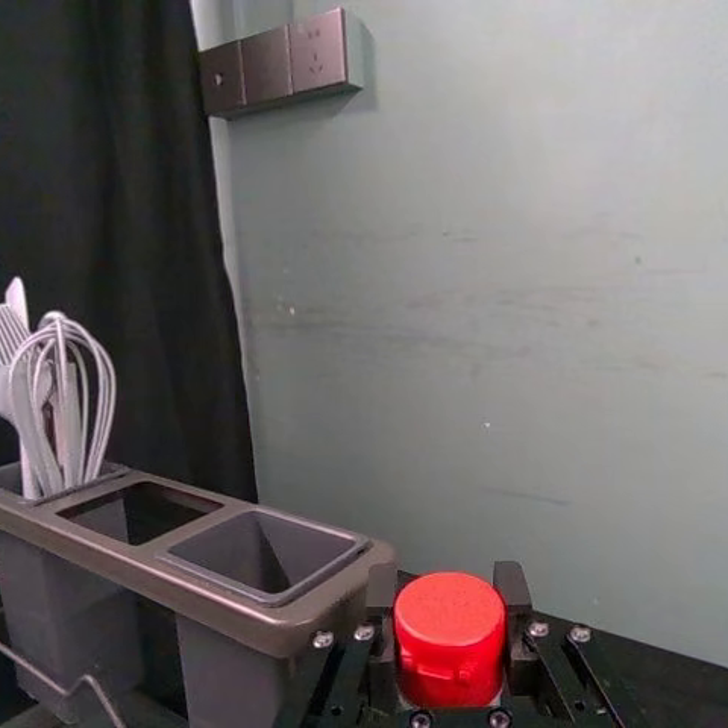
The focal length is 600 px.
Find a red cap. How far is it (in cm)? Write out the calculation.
Location: (449, 628)
Edges: (395, 640), (505, 640)
Size in the image = 505 - 395 = 110 px
Actual size ≈ 2.6 cm
Depth = focal length · actual size / size in the image = 600 · 2.6 / 110 = 14.2 cm
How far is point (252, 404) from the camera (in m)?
0.990
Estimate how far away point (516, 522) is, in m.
0.778
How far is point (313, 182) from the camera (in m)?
0.840
